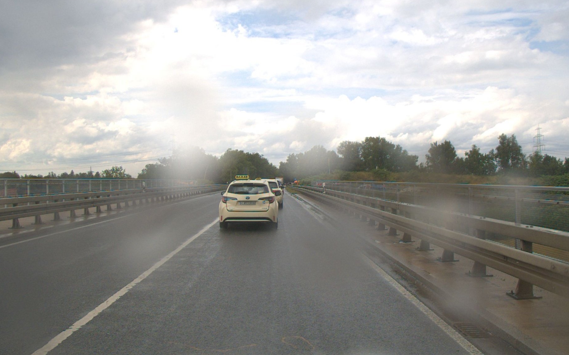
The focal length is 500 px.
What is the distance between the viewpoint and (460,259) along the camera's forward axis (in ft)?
28.3

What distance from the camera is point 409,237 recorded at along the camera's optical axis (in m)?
11.3

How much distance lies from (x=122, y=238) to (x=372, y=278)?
718cm

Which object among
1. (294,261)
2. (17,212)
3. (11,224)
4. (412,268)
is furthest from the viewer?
(11,224)

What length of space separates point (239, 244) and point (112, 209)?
40.4ft

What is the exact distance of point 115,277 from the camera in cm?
753

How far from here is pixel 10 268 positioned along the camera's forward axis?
27.5 ft

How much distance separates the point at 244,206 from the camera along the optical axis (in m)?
14.2

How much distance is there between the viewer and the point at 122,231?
46.3 feet

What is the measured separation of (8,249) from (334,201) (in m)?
14.5

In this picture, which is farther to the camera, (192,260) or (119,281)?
(192,260)

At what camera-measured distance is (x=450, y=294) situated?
255 inches

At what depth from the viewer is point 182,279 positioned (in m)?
7.46

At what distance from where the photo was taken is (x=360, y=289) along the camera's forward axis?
7067 millimetres

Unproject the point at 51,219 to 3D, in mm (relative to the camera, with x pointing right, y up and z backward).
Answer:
(-7877, -1360, -16941)

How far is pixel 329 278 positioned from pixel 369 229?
6679mm

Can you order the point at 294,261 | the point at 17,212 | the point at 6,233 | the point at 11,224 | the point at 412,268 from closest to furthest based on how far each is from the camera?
1. the point at 412,268
2. the point at 294,261
3. the point at 6,233
4. the point at 17,212
5. the point at 11,224

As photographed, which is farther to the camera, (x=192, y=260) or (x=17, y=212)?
(x=17, y=212)

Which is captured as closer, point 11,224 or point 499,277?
point 499,277

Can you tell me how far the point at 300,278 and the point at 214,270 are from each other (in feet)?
4.90

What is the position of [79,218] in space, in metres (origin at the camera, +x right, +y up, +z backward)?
(-7.25, -1.38, -17.71)

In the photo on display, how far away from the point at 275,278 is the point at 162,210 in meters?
16.8

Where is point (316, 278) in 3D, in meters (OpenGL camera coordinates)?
(0.48, -1.47, -7.63)
